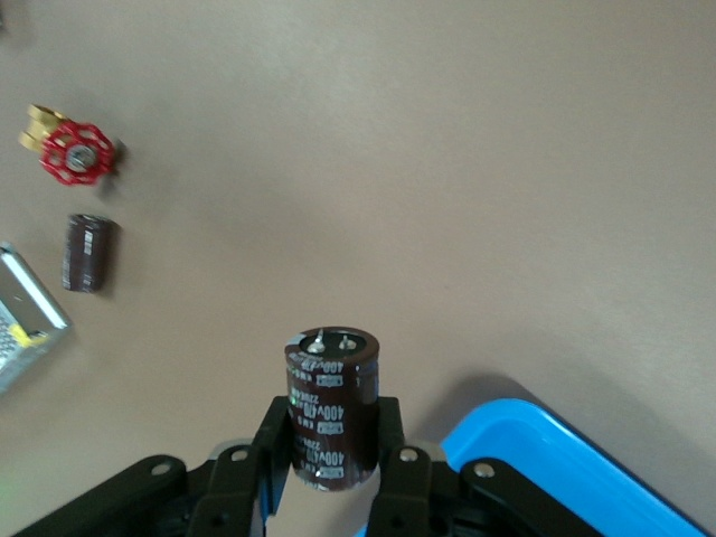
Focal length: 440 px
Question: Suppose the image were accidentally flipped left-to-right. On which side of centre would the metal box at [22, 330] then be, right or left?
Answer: right

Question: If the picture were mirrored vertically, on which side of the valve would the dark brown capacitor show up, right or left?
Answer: right

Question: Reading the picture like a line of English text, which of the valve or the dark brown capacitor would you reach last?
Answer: the dark brown capacitor

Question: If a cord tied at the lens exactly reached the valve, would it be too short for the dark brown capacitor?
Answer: no

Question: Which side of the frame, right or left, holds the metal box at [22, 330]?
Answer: left

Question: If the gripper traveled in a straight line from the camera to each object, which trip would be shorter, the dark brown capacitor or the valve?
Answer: the dark brown capacitor

